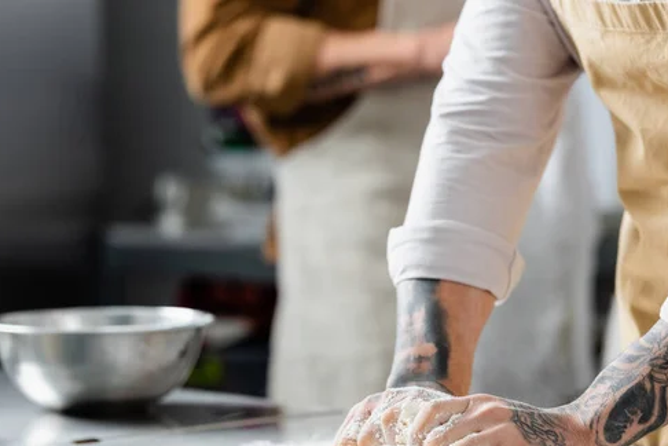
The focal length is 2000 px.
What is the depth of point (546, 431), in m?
1.883
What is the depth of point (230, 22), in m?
3.307
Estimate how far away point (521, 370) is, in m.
3.313
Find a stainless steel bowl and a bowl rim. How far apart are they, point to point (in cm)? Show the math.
Stainless steel bowl: at (99, 354), depth ≈ 229.0 cm
Bowl rim: at (140, 328), depth ≈ 232.2 cm
Offset in the image plane ≈ 5.2 cm
Depth offset = 232.2 - 229.0 = 3.2 cm
Distance = sqrt(offset in the image plane^2 + depth offset^2) = sqrt(5.2^2 + 3.2^2) = 6.1 cm
